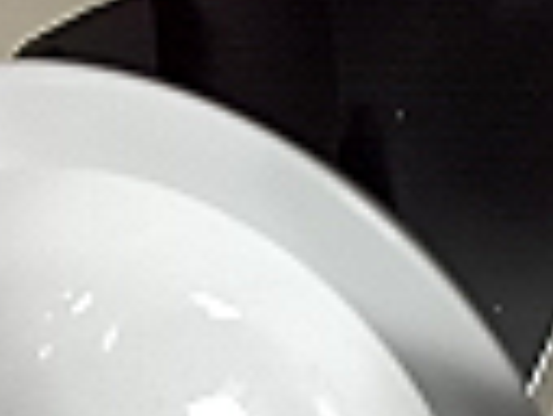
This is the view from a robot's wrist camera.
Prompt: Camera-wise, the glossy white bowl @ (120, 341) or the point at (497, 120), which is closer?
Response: The glossy white bowl @ (120, 341) is nearer.

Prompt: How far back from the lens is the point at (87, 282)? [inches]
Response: About 6.6in.

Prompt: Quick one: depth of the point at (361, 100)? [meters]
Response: Maybe 0.466m.

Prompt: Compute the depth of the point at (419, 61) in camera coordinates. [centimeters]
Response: Around 44.2cm.

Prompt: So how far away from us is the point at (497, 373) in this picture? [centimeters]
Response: 10.9cm.

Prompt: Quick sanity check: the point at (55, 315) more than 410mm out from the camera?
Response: No.

